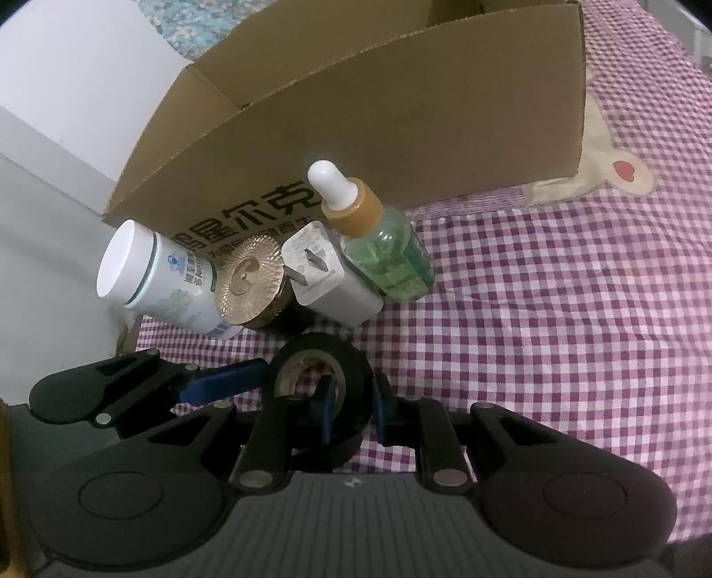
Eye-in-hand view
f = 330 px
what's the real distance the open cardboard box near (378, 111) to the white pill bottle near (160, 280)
14.5 centimetres

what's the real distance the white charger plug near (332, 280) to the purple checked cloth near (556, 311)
10.8 centimetres

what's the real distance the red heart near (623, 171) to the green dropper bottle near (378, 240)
16.0 centimetres

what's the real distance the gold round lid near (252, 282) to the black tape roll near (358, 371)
7.8 centimetres

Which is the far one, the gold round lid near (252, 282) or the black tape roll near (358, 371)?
the gold round lid

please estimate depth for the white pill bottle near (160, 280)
16.7 centimetres

